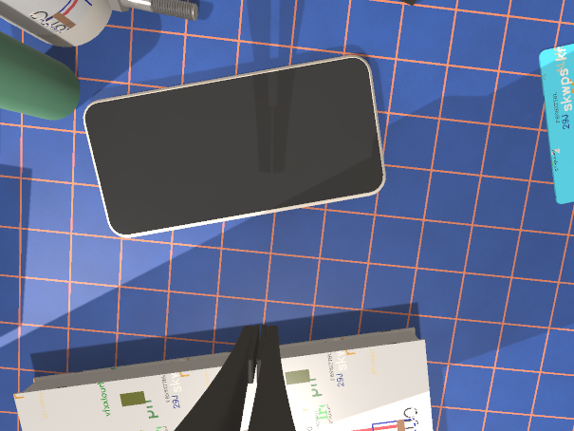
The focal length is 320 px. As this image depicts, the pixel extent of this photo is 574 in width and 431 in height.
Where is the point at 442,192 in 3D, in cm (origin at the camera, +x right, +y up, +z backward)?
(8.9, 1.3, -18.2)

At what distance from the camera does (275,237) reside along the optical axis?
0.18m

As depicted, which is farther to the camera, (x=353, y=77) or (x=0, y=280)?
(x=0, y=280)

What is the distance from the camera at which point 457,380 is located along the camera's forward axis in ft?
0.64

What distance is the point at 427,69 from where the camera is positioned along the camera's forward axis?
174 mm

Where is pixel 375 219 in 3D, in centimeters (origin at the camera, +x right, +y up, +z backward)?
(5.1, -0.2, -18.4)

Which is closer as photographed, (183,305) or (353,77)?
(353,77)

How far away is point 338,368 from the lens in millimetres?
178

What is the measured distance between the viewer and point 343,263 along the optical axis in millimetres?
187

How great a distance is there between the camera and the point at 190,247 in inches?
7.29

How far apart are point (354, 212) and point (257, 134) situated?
0.07 m

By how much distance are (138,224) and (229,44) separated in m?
0.11

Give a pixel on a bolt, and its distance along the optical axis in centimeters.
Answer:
(148, 3), 16.0 centimeters

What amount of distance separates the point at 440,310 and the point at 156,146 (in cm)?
18.8

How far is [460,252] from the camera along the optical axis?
0.611ft

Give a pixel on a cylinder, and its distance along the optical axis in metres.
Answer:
(27, 79), 0.140 metres

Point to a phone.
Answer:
[236, 146]

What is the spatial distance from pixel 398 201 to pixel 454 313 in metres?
0.08

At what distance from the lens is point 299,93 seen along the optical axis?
0.17m
